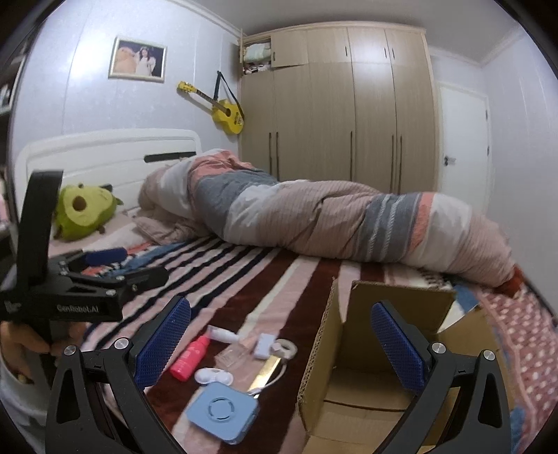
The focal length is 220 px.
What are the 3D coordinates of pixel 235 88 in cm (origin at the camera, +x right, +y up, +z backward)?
(-49.0, 169.8, -198.1)

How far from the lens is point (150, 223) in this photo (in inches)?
31.73

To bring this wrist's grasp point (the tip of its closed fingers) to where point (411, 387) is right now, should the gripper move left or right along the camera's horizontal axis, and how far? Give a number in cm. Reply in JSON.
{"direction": "right", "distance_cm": 5.5}

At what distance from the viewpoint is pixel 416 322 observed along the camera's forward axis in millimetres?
201

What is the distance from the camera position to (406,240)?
0.505 m

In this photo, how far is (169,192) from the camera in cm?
79.0

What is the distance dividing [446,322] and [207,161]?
94.7 centimetres

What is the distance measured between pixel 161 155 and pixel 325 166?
4.909 ft

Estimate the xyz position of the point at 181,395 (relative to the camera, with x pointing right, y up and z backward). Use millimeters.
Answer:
(-149, -241, -241)

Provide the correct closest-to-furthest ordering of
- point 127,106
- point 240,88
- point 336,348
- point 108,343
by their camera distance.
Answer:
point 336,348, point 108,343, point 127,106, point 240,88

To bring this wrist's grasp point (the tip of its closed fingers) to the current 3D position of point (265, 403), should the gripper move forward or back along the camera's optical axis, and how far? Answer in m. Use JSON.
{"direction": "forward", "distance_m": 0.112}

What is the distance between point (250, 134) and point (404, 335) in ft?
8.054

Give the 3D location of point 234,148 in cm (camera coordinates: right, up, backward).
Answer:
(-49.4, 101.2, -224.4)

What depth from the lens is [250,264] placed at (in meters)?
0.682

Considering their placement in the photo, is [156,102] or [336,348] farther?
[156,102]

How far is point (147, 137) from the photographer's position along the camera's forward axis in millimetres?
1113

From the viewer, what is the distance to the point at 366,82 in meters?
1.539

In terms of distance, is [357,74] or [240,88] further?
[240,88]

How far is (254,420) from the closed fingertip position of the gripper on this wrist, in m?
0.230

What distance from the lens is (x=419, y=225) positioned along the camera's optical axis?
481 millimetres

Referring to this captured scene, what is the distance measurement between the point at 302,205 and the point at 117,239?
2.386ft

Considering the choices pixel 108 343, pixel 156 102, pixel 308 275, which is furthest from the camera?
pixel 156 102

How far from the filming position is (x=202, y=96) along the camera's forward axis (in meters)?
1.530

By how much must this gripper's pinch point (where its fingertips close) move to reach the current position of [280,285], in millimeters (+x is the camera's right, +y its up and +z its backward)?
(5, -84, -421)

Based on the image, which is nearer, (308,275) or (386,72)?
(308,275)

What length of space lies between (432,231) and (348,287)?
0.910ft

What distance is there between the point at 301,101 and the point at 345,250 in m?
1.885
